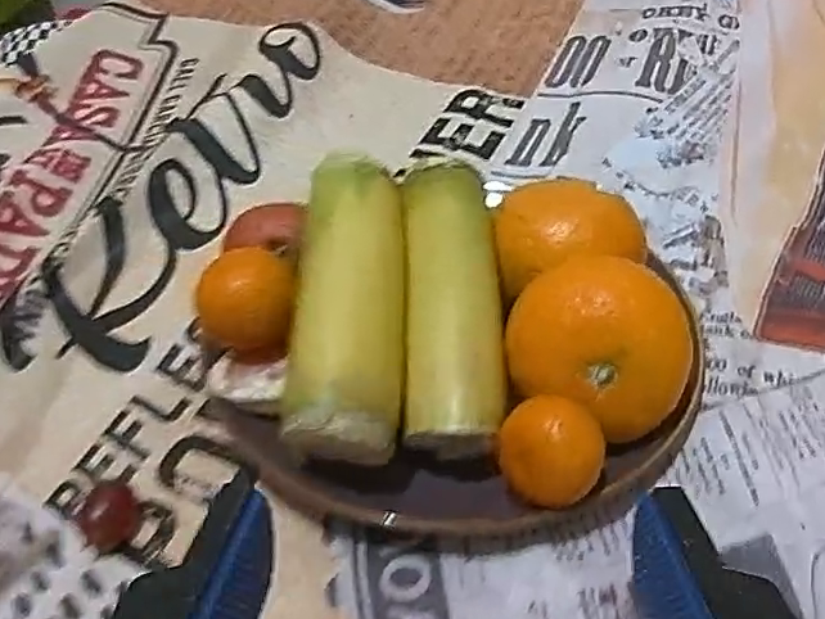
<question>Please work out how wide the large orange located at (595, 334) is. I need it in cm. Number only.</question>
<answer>6.2</answer>
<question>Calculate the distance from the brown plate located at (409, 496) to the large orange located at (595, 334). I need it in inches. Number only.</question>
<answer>3.1</answer>
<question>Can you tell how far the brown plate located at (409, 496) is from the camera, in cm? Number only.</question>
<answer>24.9</answer>
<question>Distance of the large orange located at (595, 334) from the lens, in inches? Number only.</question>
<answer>9.8</answer>
